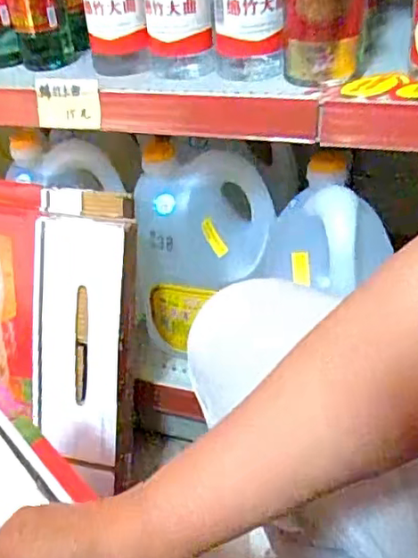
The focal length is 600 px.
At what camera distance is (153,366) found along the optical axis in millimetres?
839

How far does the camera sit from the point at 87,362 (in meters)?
0.697

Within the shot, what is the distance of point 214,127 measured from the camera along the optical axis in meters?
0.608

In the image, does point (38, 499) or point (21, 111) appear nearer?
point (38, 499)

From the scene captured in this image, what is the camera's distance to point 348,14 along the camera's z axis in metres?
0.669

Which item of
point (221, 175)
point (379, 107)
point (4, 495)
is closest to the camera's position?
point (4, 495)

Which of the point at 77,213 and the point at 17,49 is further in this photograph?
the point at 17,49

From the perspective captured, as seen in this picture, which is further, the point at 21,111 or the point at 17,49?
the point at 17,49

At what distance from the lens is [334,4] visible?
637 millimetres

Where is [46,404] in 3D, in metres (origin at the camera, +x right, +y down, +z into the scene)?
(-0.193, 0.149, 0.704)

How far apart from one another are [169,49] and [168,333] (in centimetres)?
36.8

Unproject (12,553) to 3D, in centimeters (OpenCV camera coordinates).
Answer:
(-10.2, 14.2, 31.0)

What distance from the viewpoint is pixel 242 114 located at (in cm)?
59.4

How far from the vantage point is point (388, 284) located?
0.991 feet

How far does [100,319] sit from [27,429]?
22.4cm

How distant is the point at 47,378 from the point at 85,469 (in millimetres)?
115

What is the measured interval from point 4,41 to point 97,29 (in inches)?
7.08

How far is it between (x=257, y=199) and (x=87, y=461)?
37.3cm

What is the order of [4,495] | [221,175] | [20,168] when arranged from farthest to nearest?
[20,168] > [221,175] > [4,495]

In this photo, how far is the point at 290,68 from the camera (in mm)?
613

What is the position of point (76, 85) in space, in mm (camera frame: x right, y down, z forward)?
(-144, -210, 629)

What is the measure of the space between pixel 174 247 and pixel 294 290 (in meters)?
0.265

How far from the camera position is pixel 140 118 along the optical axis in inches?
24.82
